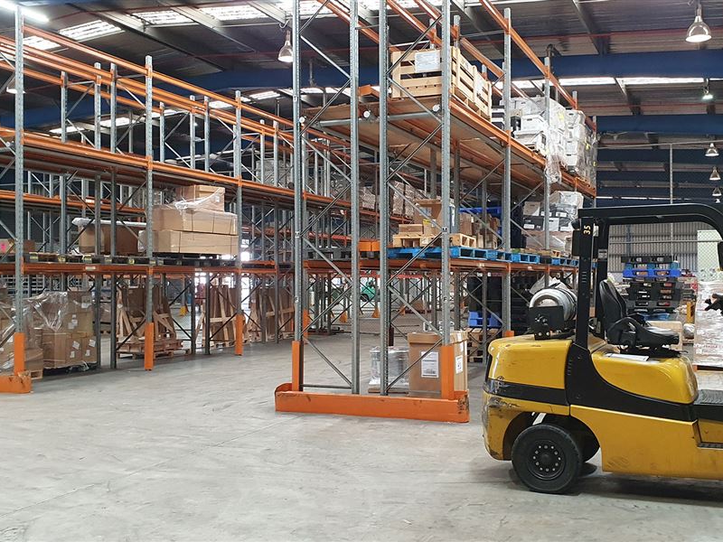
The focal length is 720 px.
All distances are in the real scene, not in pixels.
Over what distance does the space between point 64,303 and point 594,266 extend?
979 cm

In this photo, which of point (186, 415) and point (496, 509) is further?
point (186, 415)

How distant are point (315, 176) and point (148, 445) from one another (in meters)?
11.6

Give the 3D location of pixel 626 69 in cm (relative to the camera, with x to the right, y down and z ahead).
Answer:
(591, -450, 1593)

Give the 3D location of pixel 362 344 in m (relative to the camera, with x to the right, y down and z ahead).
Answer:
(0.04, 1.85, 18.13)

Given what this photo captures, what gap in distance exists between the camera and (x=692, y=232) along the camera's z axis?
3598cm

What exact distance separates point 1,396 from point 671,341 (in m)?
9.13

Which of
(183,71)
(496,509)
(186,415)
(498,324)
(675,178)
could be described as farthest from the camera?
(675,178)

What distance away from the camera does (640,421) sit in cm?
501

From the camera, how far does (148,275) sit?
42.2 feet

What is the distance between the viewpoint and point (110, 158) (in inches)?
477

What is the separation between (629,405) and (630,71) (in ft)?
41.9

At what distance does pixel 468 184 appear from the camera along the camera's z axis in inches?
632

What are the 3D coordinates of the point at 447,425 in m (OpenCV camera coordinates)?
(0.94, 1.69, 7.87)

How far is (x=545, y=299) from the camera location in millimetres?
5686

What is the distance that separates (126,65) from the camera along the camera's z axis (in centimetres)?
1262

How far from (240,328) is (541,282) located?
6.46 meters

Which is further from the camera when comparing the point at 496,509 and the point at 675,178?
the point at 675,178

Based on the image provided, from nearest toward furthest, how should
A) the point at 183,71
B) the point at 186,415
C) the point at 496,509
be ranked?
the point at 496,509 < the point at 186,415 < the point at 183,71

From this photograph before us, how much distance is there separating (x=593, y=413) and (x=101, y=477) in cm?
401

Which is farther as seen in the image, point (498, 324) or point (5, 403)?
point (498, 324)

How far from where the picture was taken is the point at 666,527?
15.0ft

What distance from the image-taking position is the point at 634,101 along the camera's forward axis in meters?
20.9
